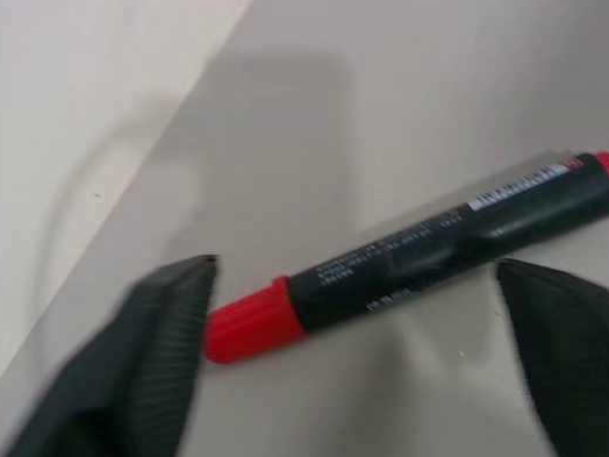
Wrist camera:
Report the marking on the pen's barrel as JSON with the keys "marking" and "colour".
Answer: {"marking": "small printed text and a barcode", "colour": "white"}
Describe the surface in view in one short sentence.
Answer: It is a plain, smooth, light grey surface.
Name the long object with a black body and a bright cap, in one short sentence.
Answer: It is a marker pen.
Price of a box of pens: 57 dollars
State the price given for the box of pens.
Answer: 57 dollars
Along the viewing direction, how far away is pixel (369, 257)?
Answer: 122mm.
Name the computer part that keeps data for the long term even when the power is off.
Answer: The storage drive
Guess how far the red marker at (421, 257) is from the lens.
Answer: The camera is 116mm from the red marker at (421, 257).
